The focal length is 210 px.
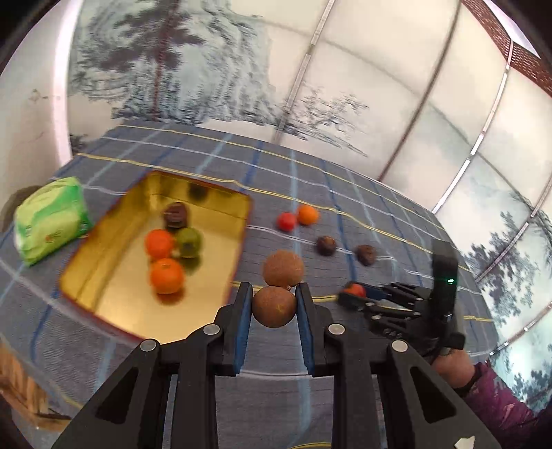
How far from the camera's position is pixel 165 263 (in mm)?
207

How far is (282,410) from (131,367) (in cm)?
18.3

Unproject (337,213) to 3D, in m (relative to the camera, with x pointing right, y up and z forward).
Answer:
(0.138, 0.047, 0.453)

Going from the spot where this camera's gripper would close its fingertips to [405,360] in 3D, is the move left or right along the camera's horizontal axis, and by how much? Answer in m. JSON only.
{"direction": "right", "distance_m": 0.044}

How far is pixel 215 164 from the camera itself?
1.478 ft

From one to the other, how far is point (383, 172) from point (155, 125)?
3.058 feet

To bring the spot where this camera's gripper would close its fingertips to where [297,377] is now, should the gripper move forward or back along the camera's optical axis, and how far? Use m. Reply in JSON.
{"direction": "forward", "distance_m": 0.062}

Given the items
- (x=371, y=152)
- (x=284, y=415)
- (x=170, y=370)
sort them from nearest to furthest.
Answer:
(x=170, y=370)
(x=284, y=415)
(x=371, y=152)

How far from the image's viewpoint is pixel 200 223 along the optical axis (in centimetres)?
31.1

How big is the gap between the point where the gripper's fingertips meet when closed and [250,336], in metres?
0.119

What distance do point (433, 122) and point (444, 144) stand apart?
0.147m

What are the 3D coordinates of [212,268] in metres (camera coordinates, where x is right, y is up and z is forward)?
(-0.081, -0.043, 0.264)

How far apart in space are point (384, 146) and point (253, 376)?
36.10 inches

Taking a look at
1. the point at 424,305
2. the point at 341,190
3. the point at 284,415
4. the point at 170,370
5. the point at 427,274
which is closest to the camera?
the point at 170,370

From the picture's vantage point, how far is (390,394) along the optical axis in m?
0.047

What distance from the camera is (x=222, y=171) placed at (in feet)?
1.429

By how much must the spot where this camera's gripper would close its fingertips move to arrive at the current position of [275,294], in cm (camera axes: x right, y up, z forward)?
(0.1, 0.4, -2.4)

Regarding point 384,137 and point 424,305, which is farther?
point 384,137

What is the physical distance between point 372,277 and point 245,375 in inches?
10.67

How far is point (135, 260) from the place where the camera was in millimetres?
230

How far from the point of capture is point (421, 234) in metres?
0.559

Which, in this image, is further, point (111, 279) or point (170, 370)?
point (111, 279)

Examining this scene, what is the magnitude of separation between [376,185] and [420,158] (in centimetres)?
35.5

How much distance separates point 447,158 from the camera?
0.747m

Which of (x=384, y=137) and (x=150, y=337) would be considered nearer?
(x=150, y=337)

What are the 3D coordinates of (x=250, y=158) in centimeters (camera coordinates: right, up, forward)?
(-6.2, 20.0, 52.7)

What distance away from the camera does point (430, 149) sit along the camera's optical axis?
0.732 meters
